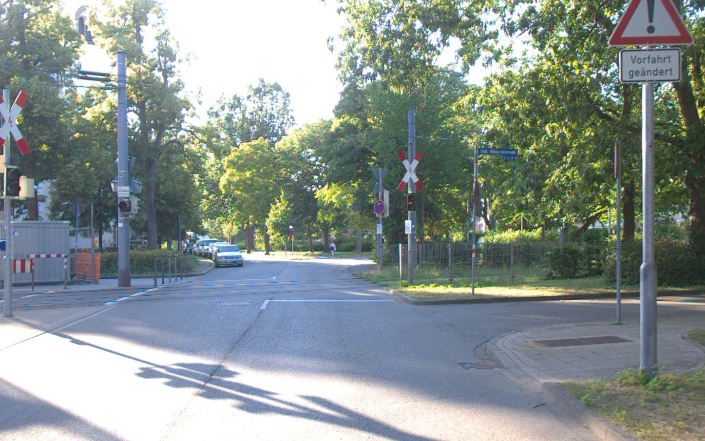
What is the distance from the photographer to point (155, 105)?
44.1 m

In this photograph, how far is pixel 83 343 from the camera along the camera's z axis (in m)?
12.5

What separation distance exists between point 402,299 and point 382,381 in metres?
11.8

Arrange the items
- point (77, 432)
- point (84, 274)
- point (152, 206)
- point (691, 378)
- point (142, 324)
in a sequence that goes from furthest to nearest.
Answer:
1. point (152, 206)
2. point (84, 274)
3. point (142, 324)
4. point (691, 378)
5. point (77, 432)

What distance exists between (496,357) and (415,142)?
91.8 ft

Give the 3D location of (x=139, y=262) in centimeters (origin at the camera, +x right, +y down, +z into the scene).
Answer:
(-966, 183, 3568)

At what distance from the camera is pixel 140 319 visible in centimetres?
1595

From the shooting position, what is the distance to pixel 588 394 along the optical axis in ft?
24.6

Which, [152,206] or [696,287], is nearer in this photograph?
[696,287]

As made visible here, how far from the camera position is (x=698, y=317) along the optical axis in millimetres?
13729

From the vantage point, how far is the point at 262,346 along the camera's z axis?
39.5 ft

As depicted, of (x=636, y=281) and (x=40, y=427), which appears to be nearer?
(x=40, y=427)

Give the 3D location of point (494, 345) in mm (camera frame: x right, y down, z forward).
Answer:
(2056, 1727, 11353)

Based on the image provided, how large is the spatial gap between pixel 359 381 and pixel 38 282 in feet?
71.8

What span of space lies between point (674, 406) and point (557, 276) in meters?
20.4

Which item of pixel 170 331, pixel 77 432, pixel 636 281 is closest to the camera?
pixel 77 432

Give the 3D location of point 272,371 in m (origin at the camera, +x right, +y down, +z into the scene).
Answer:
(-1.01, 1.80, 9.80)

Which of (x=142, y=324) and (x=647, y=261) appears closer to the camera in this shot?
(x=142, y=324)

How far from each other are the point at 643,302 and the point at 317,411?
12298 millimetres

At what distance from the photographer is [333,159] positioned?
4387 centimetres

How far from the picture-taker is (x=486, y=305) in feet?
59.4

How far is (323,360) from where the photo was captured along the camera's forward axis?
10473mm

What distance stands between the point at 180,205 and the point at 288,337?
44.2m
